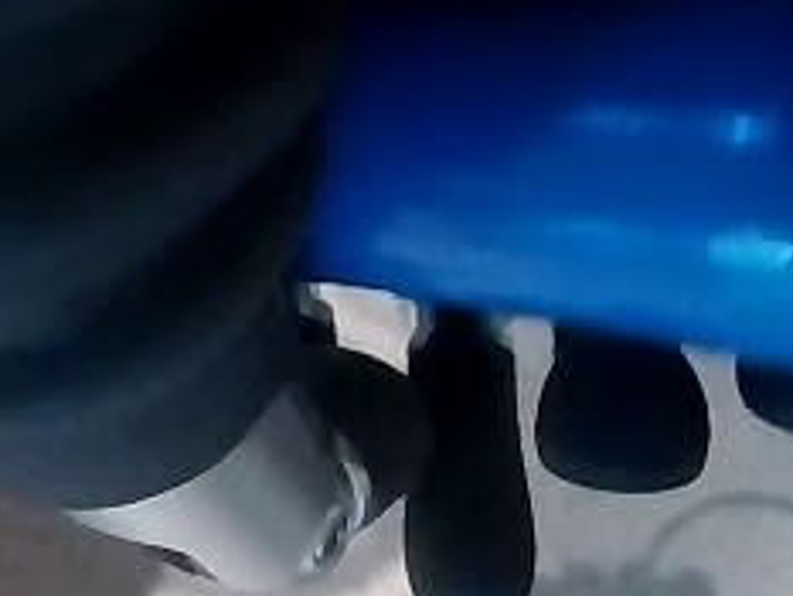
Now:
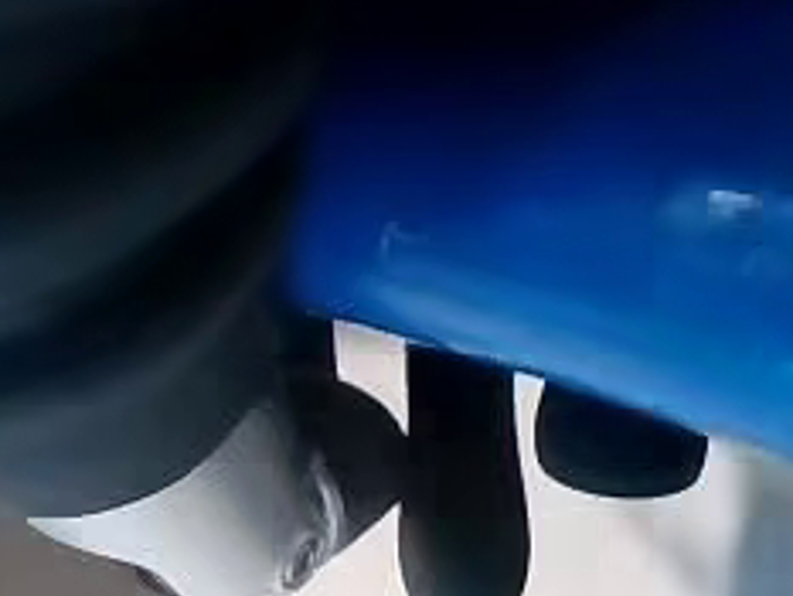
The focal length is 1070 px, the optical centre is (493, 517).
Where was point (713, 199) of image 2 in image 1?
moved
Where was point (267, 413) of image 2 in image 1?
on the gripper
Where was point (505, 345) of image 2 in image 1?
on the gripper
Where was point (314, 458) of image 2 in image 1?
on the gripper
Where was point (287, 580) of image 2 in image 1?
on the gripper
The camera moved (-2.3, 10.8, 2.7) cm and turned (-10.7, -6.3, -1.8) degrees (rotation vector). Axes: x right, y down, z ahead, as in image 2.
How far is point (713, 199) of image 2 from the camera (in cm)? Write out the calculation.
Match in image 1: it moved, so can't triangulate
Depth by eye ~ 8.1 cm
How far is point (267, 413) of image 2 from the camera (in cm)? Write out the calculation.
Match in image 1: it moves with the camera, so can't triangulate
Depth by eye ~ 9.0 cm
